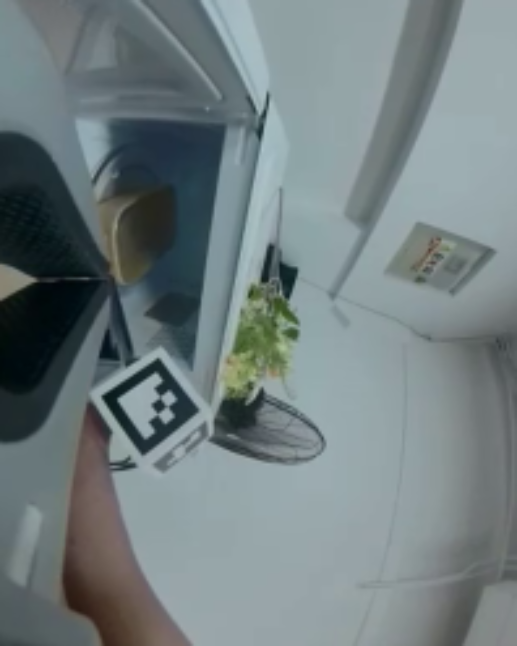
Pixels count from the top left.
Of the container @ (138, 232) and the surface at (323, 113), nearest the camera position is the container @ (138, 232).
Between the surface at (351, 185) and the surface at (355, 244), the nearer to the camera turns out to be the surface at (351, 185).
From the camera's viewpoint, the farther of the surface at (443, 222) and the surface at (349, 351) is the surface at (349, 351).
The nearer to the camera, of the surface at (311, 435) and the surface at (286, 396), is the surface at (311, 435).
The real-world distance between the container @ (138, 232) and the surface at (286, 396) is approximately 154 centimetres.
